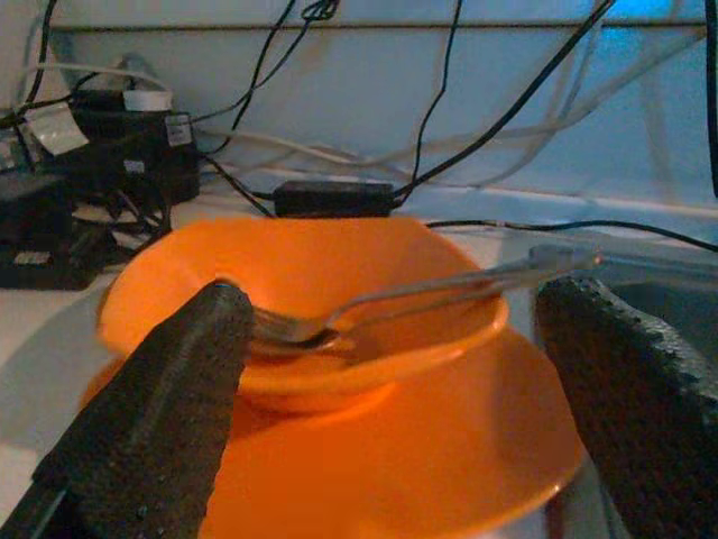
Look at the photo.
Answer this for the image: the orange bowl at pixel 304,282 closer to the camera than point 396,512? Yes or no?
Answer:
No
